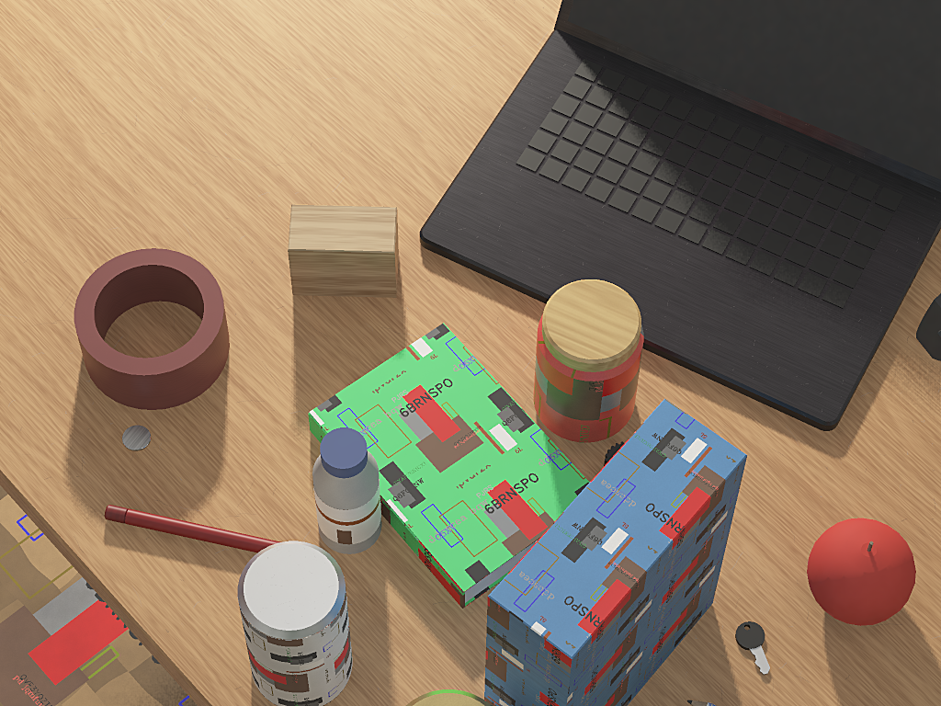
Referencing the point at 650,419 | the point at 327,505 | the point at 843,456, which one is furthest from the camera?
the point at 843,456

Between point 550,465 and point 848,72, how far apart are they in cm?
37.9

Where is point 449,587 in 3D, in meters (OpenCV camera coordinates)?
(-0.014, 0.156, 1.522)

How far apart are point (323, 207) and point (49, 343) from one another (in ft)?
0.715

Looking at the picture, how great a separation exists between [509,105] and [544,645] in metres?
0.554

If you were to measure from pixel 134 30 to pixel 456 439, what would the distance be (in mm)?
449

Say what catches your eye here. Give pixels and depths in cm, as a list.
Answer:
- block [344,250]: 159.9 cm
- key [753,643]: 151.0 cm

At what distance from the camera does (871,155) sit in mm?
1697

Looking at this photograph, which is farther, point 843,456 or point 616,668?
point 843,456

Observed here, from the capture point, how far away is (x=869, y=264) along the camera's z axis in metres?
1.653

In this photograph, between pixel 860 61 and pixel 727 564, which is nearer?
pixel 727 564

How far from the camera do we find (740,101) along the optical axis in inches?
67.84

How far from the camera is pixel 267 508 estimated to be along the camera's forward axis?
5.124 feet

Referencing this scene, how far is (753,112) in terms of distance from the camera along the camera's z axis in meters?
1.722

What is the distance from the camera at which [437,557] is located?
1.516 metres

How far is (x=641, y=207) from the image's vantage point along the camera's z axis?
5.499 feet

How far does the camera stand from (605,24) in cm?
174.3

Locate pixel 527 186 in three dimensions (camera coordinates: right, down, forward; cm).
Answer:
(4.2, -12.3, 168.6)
